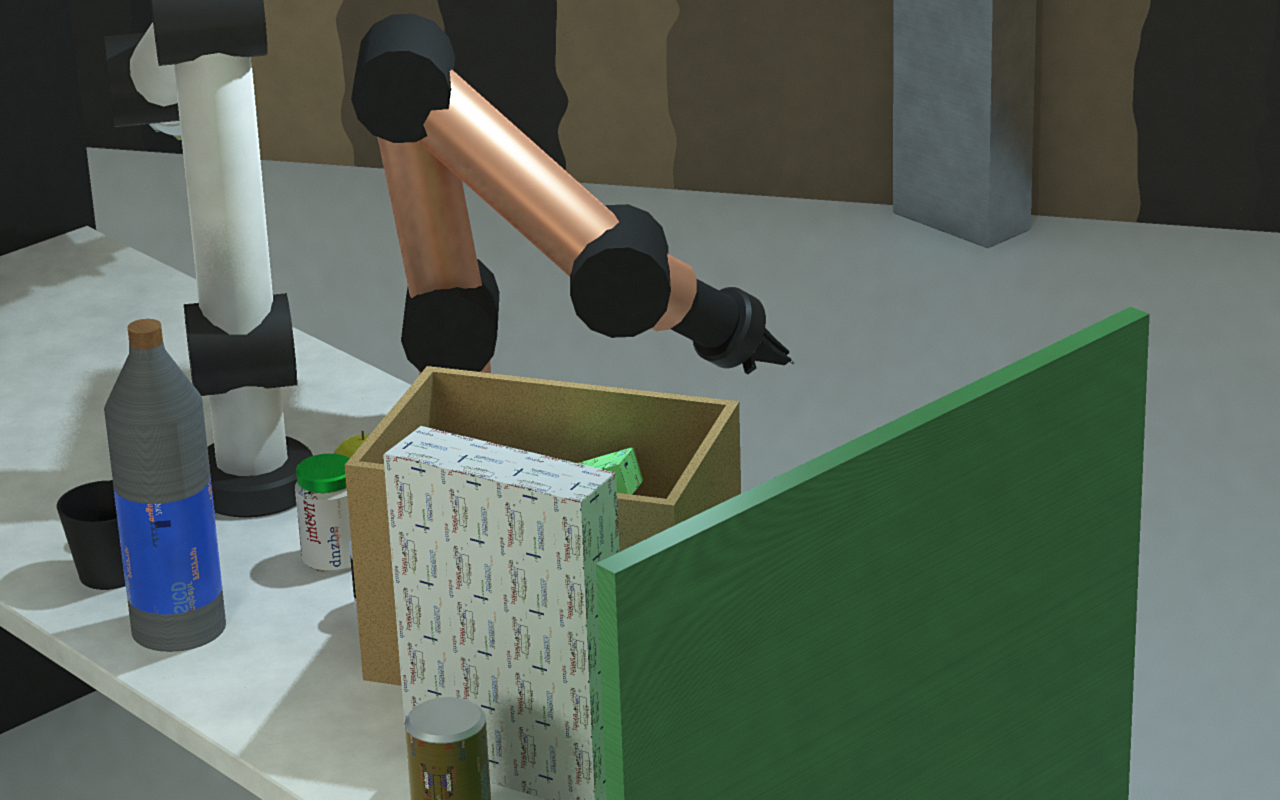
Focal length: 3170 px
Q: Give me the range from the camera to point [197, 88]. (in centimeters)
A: 296
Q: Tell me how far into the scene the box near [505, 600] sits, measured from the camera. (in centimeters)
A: 261
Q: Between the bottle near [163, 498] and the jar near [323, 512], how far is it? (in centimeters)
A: 20
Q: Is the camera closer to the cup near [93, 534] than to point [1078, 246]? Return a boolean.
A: True
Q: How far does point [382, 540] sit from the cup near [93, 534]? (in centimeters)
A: 35
